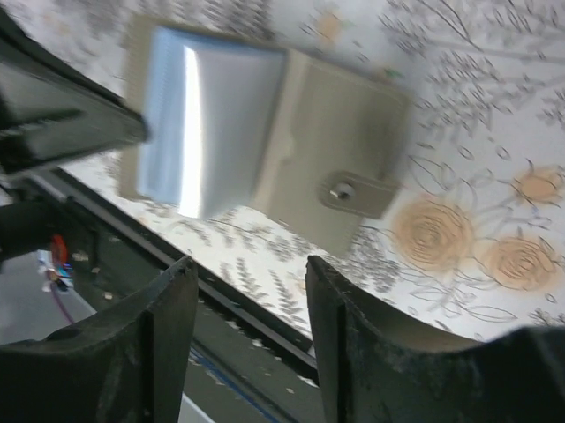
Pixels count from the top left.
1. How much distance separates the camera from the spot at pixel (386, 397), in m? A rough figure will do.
0.06 m
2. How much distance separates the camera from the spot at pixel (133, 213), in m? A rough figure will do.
0.36 m
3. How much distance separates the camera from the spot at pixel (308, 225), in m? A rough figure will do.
0.24 m
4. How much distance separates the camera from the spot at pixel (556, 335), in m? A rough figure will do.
0.04 m
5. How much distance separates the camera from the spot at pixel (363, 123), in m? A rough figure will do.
0.21 m
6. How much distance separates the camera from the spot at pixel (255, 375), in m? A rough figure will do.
0.32 m
